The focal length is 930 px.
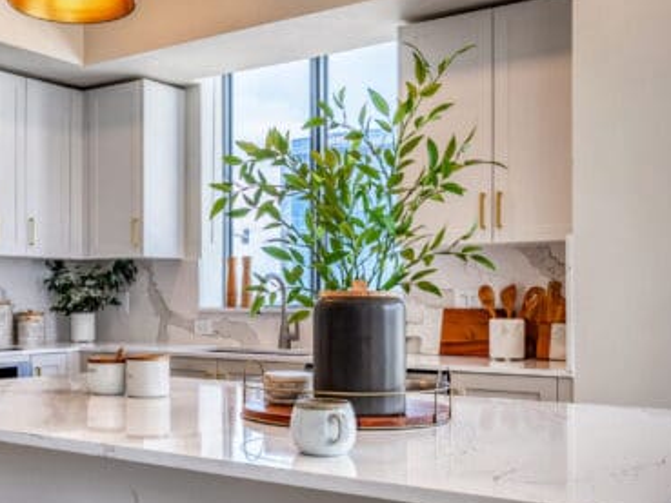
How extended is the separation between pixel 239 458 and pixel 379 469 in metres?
0.19

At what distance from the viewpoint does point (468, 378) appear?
3.38 m

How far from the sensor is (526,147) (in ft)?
11.8

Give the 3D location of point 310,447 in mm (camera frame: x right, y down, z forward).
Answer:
(-37, 272, 1277)

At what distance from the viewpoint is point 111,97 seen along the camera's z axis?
4710 mm

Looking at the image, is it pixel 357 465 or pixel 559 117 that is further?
pixel 559 117

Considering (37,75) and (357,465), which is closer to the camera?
(357,465)

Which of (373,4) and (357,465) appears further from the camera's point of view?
(373,4)

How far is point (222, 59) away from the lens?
171 inches

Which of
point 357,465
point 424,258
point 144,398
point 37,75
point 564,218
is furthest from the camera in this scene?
point 37,75

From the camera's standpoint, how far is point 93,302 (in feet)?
16.1

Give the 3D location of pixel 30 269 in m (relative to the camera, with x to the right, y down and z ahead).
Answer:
(-1.63, 0.09, 4.80)

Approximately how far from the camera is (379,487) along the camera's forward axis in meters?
1.12

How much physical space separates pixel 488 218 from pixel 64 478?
222 cm

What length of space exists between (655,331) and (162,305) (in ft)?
9.11

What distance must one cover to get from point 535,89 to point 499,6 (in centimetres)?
37

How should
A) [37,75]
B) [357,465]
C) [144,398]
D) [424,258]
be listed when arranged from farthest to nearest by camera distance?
[37,75], [144,398], [424,258], [357,465]

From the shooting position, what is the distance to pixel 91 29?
4.37 m

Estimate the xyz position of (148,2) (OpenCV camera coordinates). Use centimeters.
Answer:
(-86, -113, 419)

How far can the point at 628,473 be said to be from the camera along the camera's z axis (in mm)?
1215

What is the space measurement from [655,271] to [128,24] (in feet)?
8.48

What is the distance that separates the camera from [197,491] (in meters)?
1.63

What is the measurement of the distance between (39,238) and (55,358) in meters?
0.63
